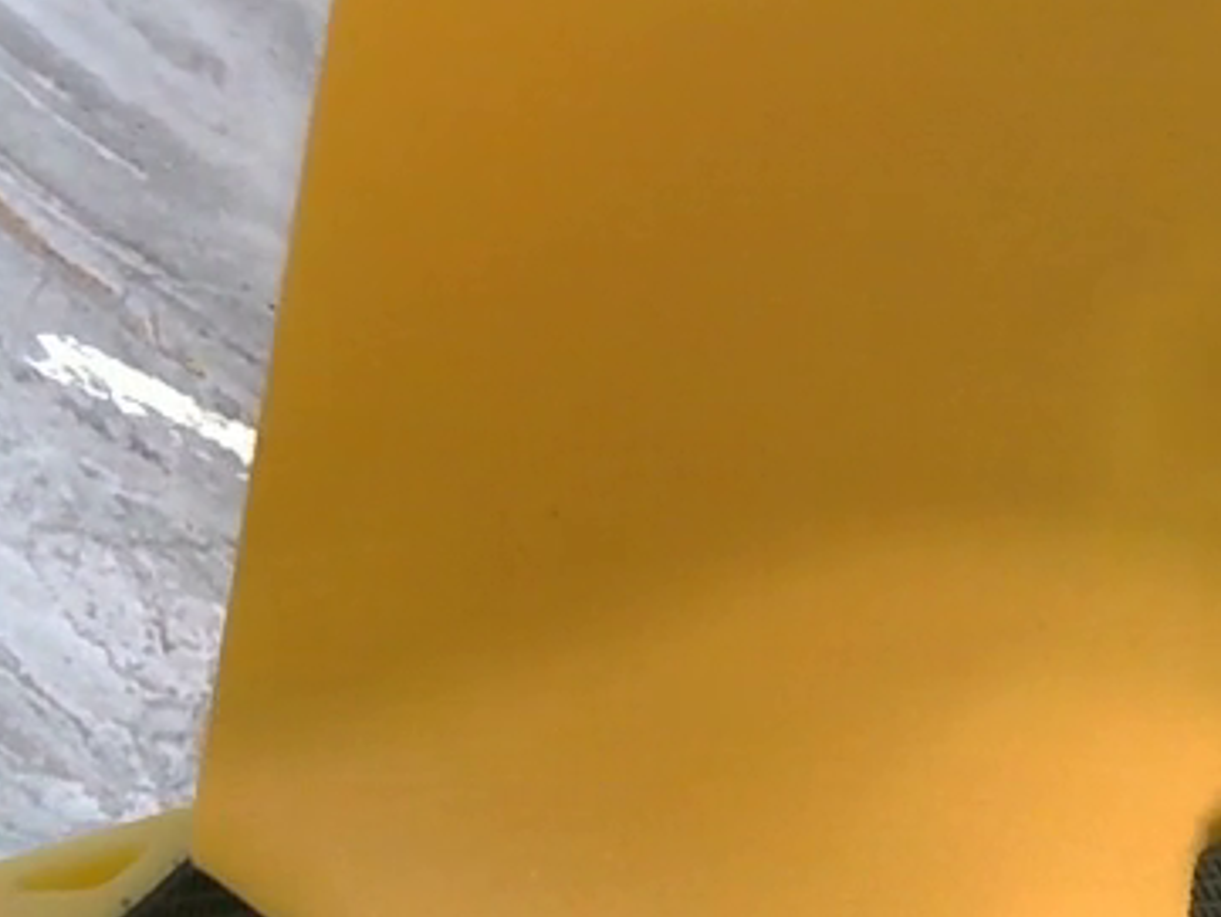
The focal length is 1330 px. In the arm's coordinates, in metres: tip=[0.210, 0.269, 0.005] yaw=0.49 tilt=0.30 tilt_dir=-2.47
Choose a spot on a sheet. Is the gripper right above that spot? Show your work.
Sheet: at (1033, 214)
Going straight down, the gripper lands at: (780, 850)
Error right in the picture ≈ 0.014 m
Error up in the picture ≈ 0.049 m
Picture right, in the arm's axes = (cos(yaw), sin(yaw)) = (cos(0.49), sin(0.49)) = (0.882, 0.471)
Picture up, in the arm's axes = (-sin(yaw), cos(yaw)) = (-0.471, 0.882)
Move = error right * picture right + error up * picture up = 0.014 * (0.882, 0.471) + 0.049 * (-0.471, 0.882) = (-0.011, 0.050) m
Goal = tip + move = (0.210, 0.269) + (-0.011, 0.050) = (0.199, 0.319) m
Length of the move = sqrt((-0.011)^2 + 0.050^2) = 0.051 m
Lined up (within 0.02 m)? 0.051 >= 0.02, so no
